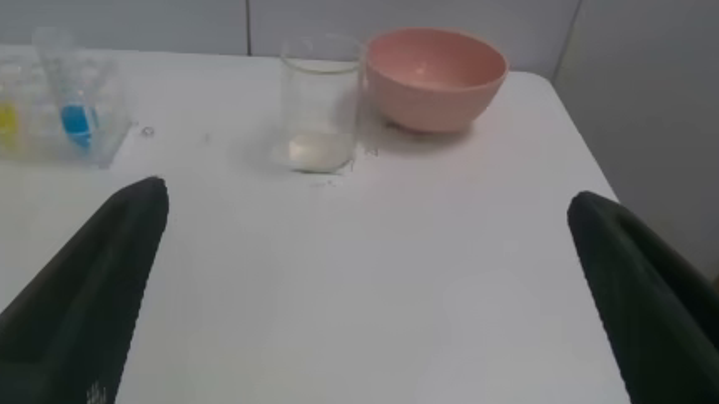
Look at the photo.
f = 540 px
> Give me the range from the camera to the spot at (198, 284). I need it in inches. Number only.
15.8
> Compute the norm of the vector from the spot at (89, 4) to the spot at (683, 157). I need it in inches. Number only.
33.1
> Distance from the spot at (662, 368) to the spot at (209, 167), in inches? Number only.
18.6
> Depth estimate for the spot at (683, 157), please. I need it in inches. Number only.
32.3
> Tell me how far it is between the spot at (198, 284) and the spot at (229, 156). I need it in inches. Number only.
6.7
